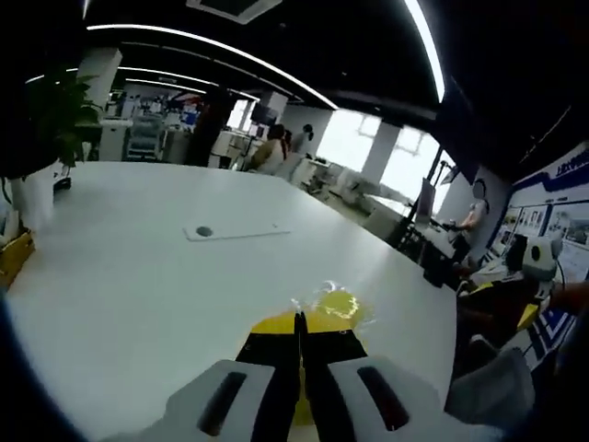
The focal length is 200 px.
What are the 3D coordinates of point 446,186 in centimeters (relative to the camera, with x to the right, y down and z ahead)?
(340.7, -78.8, 346.7)

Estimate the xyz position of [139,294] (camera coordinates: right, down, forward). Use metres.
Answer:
(-0.228, 0.105, 0.194)

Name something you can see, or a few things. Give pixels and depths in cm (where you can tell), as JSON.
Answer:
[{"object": "yellow box", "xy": [11, 258]}, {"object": "block", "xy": [336, 304], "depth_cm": 29.5}]

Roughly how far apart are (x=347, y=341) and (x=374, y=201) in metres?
2.33

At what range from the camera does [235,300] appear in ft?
0.90

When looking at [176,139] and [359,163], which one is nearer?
[176,139]

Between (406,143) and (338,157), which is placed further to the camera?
(338,157)

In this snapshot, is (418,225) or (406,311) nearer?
(406,311)

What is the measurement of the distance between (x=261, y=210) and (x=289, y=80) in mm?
5605

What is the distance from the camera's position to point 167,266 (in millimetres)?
269

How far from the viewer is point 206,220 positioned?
1.489 ft

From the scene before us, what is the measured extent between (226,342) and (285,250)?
0.28m

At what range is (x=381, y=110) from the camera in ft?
14.26

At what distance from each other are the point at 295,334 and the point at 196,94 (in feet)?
22.20

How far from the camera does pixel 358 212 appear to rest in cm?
452.6

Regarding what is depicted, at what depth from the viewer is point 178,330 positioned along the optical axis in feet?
0.60

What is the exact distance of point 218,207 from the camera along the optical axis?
0.54 m

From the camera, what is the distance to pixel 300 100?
6.02m
